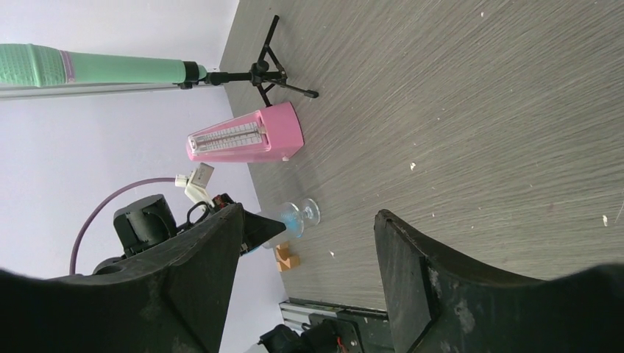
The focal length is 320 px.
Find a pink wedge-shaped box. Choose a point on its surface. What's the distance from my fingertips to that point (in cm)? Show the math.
Where the fingertips would meet: pixel (307, 213), depth ≈ 14.9 cm
Pink wedge-shaped box: pixel (256, 137), depth ≈ 58.5 cm
Forward = object depth − fingertip depth = 58.5 − 14.9 = 43.6 cm
Right of the fingertips ≈ -10.2 cm
Down from the fingertips ≈ -8.9 cm
Distance = √(forward² + right² + down²) = √(43.6² + (-10.2)² + (-8.9)²) = 45.7 cm
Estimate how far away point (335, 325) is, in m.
0.636
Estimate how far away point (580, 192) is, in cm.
24.5
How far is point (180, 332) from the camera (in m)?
0.081
